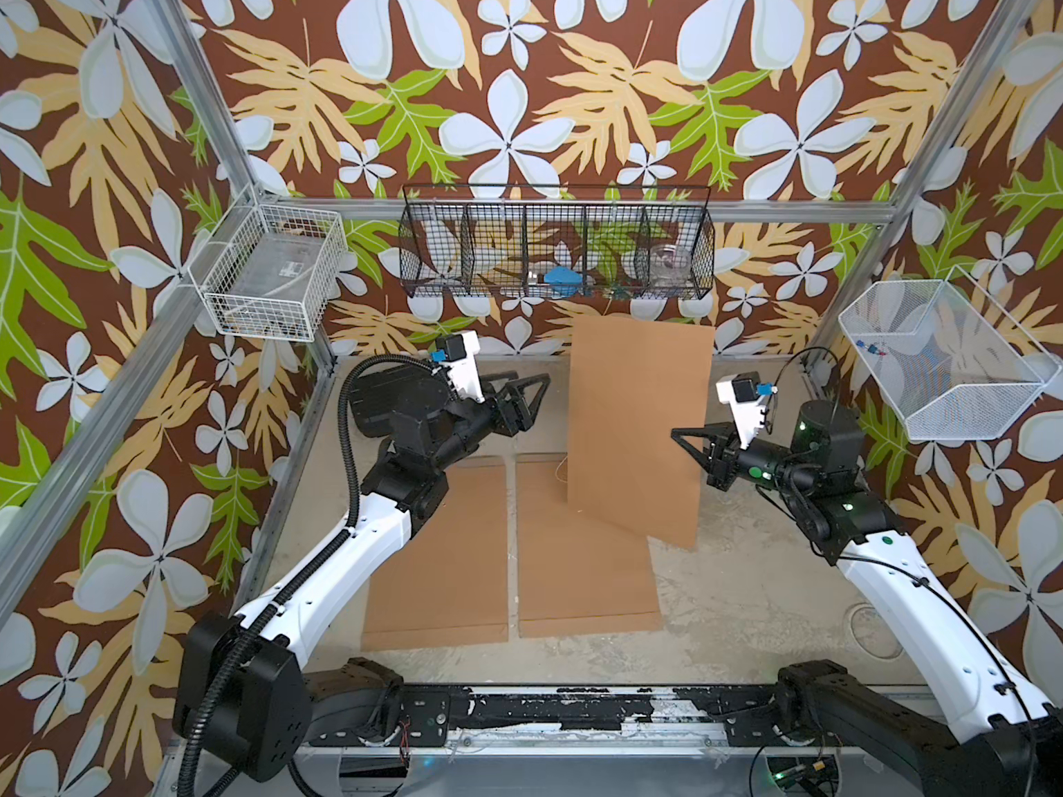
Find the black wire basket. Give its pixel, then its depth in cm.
(570, 242), 101.1 cm
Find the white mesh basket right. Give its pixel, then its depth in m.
(938, 348), 0.866 m
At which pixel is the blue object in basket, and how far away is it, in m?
(564, 282), 0.954 m
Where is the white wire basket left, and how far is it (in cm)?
(290, 254), 92.3 cm
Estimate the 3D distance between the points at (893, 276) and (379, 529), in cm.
104.2
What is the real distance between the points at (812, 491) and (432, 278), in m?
0.853
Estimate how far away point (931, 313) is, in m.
0.881
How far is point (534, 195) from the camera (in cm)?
94.5
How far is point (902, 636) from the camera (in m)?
0.480
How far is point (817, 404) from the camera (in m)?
0.596
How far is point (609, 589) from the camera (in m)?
0.889
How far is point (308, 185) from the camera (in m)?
0.933
